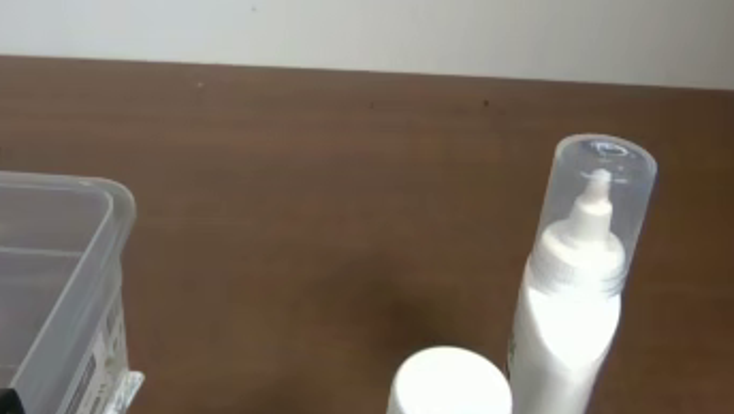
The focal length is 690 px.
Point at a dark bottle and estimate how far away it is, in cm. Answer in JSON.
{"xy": [451, 395], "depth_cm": 16.6}
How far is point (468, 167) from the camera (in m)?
0.481
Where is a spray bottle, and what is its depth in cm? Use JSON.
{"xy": [604, 171], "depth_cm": 20.6}
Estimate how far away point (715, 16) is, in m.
0.582
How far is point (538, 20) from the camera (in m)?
0.588
